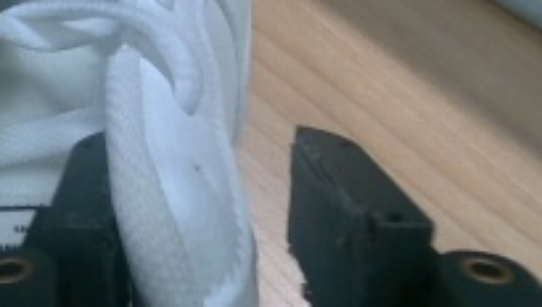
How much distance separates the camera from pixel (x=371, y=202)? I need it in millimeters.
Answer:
80
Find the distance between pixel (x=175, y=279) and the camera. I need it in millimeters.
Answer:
73
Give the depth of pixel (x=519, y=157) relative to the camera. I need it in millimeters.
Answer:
201
